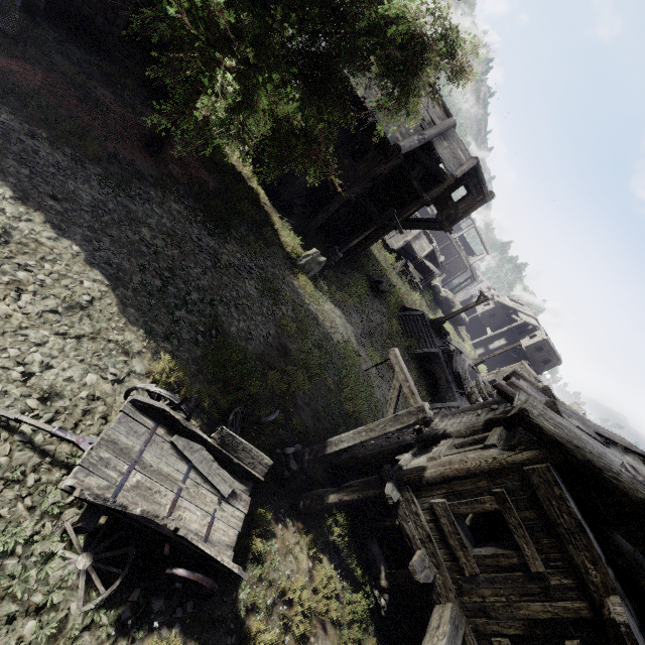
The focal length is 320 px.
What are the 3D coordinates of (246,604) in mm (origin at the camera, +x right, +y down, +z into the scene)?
(-1419, 5254, 6016)

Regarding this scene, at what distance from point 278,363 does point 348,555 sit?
19.2 feet

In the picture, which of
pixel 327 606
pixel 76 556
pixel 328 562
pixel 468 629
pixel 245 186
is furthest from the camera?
pixel 245 186

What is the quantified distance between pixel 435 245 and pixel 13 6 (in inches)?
1484

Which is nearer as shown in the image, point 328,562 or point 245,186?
point 328,562

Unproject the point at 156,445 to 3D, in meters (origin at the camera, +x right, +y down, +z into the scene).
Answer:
(-2.74, 2.04, 5.33)

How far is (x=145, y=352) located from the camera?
7.01 m

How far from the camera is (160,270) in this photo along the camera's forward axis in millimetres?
8680

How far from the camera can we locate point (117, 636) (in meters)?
4.41

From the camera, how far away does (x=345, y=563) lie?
871cm

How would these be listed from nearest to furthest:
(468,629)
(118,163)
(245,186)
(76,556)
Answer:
(76,556) → (468,629) → (118,163) → (245,186)

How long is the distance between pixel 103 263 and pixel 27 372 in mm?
3092

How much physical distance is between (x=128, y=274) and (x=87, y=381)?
9.87 feet

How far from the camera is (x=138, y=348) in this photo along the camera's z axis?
22.8 ft

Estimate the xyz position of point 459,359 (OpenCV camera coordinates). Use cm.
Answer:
(1073, 289, 2534)

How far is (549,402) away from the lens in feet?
24.1

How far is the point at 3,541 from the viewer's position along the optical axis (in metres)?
3.98

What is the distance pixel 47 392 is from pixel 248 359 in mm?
4317

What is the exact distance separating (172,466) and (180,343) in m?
3.32

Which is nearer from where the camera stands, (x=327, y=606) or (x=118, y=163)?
(x=327, y=606)

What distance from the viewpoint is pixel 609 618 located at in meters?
4.74

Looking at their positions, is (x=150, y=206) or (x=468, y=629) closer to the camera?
(x=468, y=629)

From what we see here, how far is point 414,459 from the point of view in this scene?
26.3 ft
